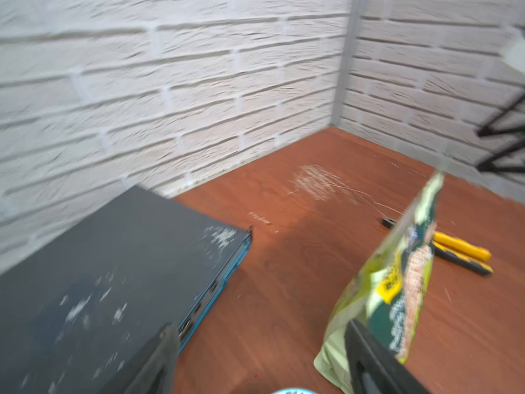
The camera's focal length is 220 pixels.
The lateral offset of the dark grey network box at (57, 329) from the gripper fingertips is 25.7 cm to the left.
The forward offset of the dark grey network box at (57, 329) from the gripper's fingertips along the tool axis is 11.7 cm.
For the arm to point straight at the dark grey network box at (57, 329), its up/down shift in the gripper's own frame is 16.6 cm down.
